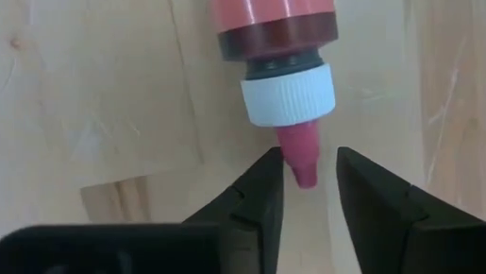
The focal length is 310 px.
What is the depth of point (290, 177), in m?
0.119
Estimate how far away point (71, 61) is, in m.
0.099
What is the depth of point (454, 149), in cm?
12.9
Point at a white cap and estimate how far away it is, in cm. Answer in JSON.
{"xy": [290, 99], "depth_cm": 8.5}
